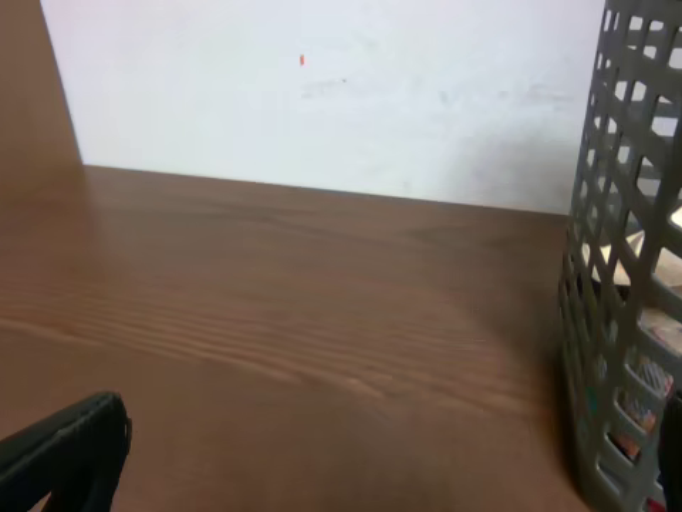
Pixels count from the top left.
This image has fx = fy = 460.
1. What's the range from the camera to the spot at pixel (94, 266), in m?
0.463 meters
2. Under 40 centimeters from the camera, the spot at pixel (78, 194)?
No
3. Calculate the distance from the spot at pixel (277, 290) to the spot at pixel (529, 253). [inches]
11.0 inches
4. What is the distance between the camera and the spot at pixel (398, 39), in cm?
53.3 centimeters
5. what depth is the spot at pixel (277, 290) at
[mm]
436 millimeters
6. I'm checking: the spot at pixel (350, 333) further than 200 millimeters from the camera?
Yes
